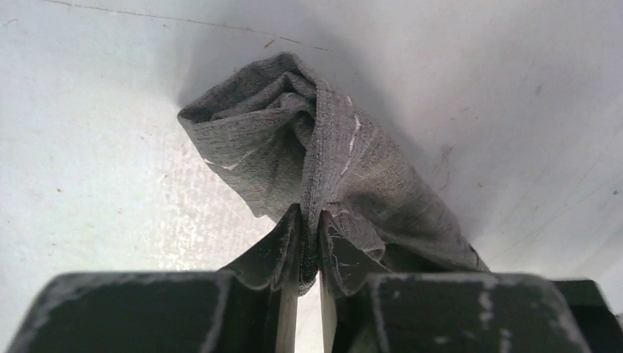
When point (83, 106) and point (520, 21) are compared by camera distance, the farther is point (520, 21).
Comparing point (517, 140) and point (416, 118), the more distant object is point (517, 140).
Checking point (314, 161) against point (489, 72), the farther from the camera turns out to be point (489, 72).
